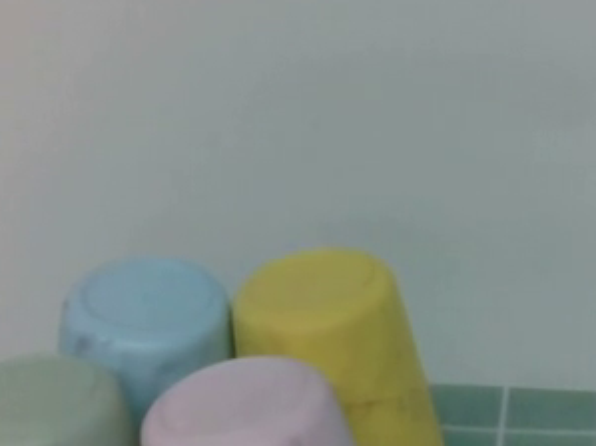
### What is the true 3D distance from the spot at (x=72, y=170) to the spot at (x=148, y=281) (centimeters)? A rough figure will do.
Somewhere around 19 centimeters.

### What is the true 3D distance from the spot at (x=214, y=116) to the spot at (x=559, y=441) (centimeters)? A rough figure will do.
Somewhere around 22 centimeters.

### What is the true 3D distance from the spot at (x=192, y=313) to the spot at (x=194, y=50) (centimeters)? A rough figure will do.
Somewhere around 19 centimeters.

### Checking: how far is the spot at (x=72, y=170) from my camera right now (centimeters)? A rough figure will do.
Depth: 59 centimeters.

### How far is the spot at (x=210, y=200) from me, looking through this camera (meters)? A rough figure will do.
Looks like 0.58 meters.

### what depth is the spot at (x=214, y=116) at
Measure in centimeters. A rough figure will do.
Depth: 56 centimeters.

